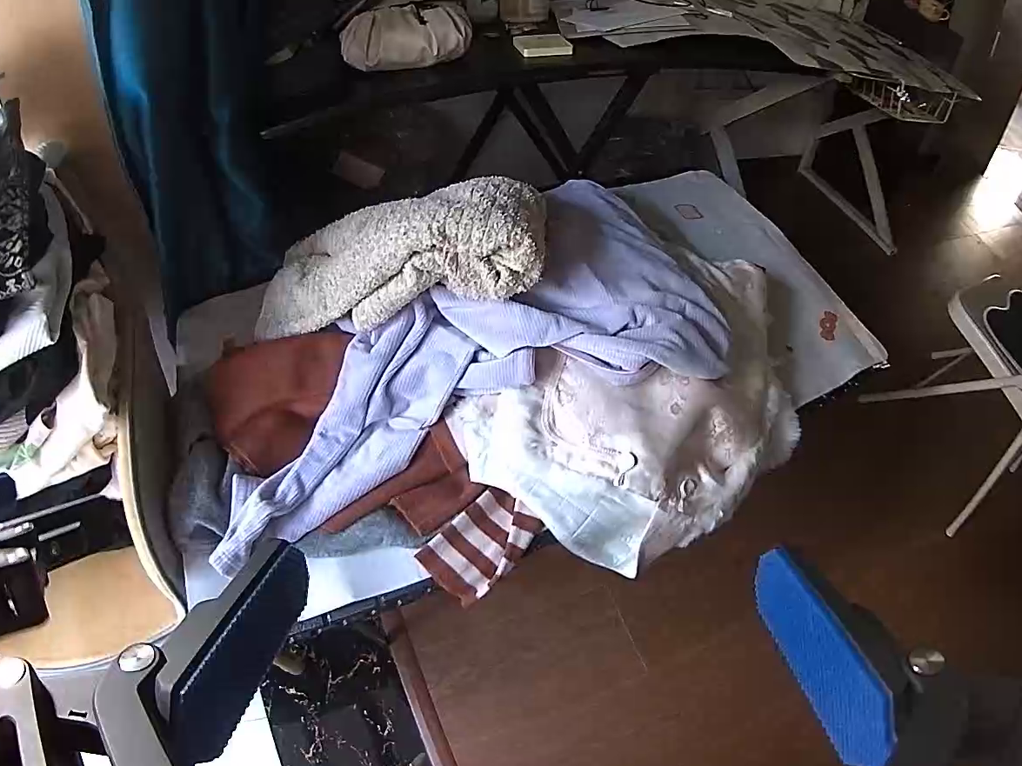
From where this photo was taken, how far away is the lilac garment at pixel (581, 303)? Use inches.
21.0 in
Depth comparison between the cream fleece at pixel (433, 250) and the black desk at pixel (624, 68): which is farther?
the black desk
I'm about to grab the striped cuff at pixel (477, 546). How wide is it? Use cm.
7.5 cm
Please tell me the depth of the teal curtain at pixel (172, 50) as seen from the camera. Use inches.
15.9 in
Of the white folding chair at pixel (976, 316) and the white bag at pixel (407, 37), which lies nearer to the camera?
the white bag
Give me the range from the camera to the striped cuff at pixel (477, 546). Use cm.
50.1 cm
